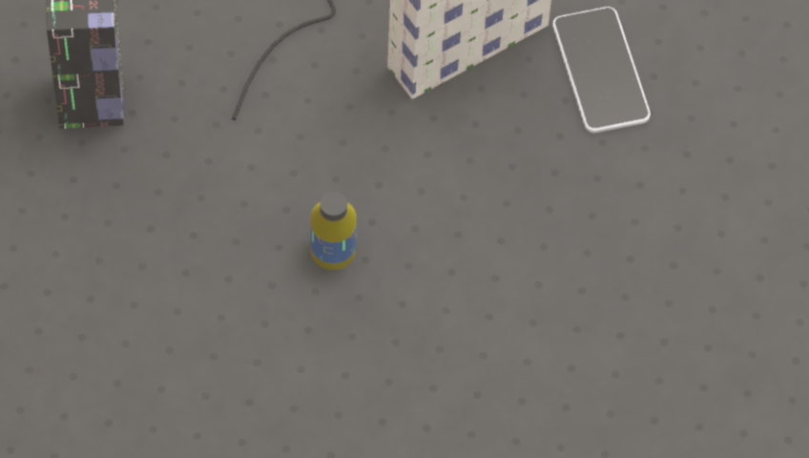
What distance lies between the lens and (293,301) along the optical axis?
349.6 cm

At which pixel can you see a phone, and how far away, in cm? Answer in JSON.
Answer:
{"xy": [601, 70], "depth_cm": 364.5}

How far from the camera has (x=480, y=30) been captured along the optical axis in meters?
3.591

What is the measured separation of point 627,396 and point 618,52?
0.439 m

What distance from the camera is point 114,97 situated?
3547mm

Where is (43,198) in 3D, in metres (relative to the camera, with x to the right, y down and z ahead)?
(-0.405, -0.034, 3.552)

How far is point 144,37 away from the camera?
12.008 feet

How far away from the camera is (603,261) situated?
11.586 feet

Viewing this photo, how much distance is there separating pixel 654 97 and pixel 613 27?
0.101m

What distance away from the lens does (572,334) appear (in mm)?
3486

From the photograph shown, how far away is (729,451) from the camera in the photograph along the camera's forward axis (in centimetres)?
342.1

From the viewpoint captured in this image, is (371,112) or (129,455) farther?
(371,112)

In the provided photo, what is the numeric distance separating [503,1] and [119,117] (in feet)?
1.488

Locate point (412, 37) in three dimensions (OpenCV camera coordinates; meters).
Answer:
(0.009, -0.213, 3.523)

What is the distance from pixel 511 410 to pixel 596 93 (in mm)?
414

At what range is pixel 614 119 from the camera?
142.25 inches
